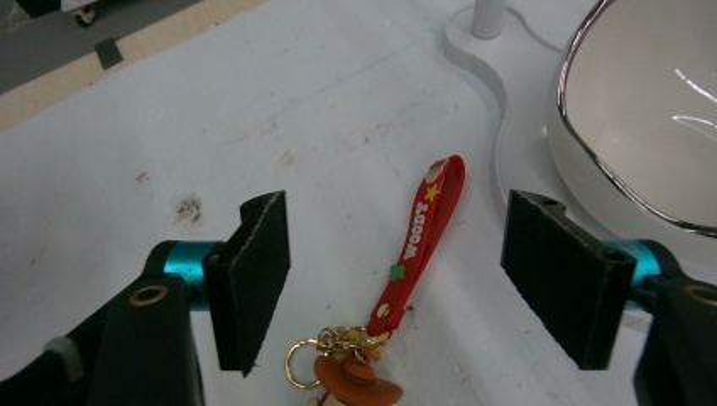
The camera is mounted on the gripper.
the spot at (75, 171) camera distance: 27.6 cm.
estimated depth of the spot at (533, 65): 23.8 cm.
distance between the spot at (533, 65) and the spot at (75, 171): 33.7 cm.
nearest pick (the spot at (127, 137), the spot at (195, 278)): The spot at (195, 278).
the spot at (200, 63) observed depth: 31.4 cm.
the spot at (498, 286) depth from viewpoint: 18.9 cm.
